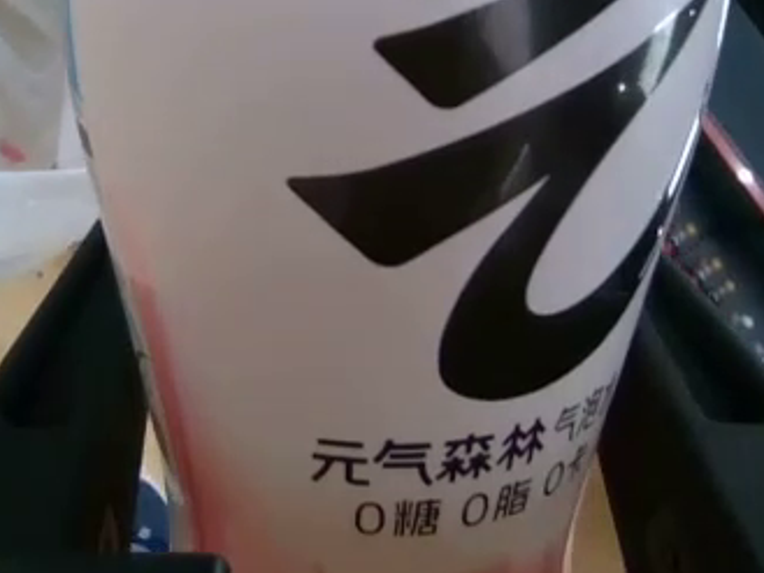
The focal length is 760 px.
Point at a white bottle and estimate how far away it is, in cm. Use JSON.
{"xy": [400, 158], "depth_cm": 5.8}
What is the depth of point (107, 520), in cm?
8.1
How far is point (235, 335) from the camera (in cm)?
6.7
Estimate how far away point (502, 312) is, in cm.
6.6
